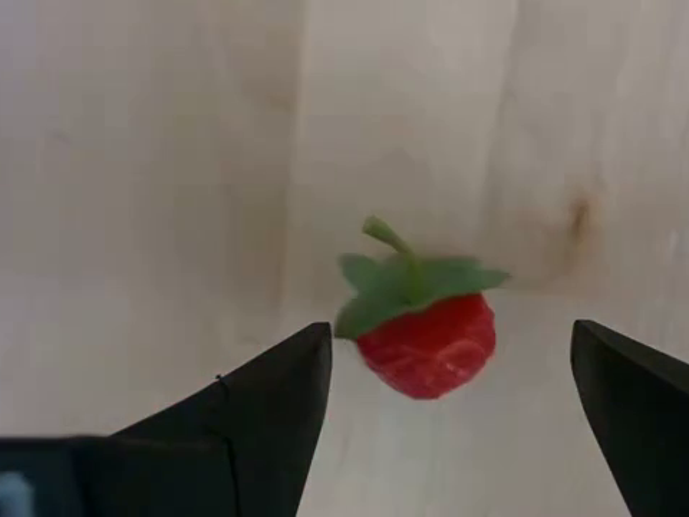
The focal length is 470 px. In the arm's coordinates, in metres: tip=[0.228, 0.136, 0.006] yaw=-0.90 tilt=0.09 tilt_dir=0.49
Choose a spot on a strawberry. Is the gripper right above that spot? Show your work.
Strawberry: at (414, 318)
Where the gripper would land: (451, 340)
Offset right in the picture ≈ -0.009 m
Offset up in the picture ≈ 0.010 m
Picture right, in the arm's axes = (cos(yaw), sin(yaw)) = (cos(-0.90), sin(-0.90)) = (0.622, -0.783)
Picture up, in the arm's axes = (-sin(yaw), cos(yaw)) = (0.783, 0.622)
Move = offset right × picture right + offset up × picture up = -0.009 × (0.622, -0.783) + 0.010 × (0.783, 0.622) = (0.002, 0.013) m
Target = tip + move = (0.228, 0.136) + (0.002, 0.013) = (0.230, 0.149) m
Length of the move = √(0.002² + 0.013²) = 0.013 m
Lined up (within 0.02 m)? 0.013 < 0.02, so yes
